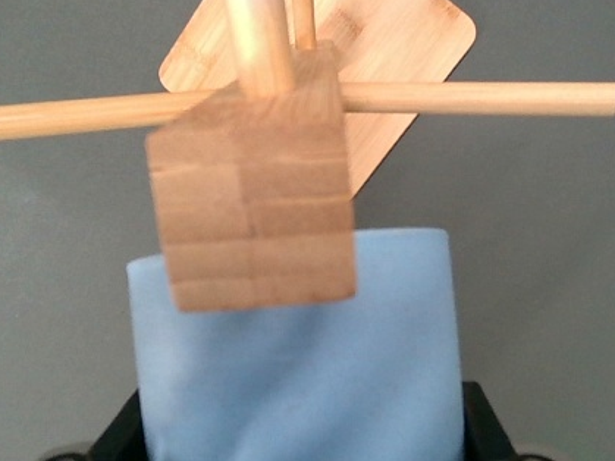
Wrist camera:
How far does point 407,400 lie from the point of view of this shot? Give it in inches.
4.4
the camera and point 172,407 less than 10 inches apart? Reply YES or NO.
YES.
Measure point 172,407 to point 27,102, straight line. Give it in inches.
14.6
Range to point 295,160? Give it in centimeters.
7.0
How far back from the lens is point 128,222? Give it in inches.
17.4
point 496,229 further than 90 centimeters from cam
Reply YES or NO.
NO.
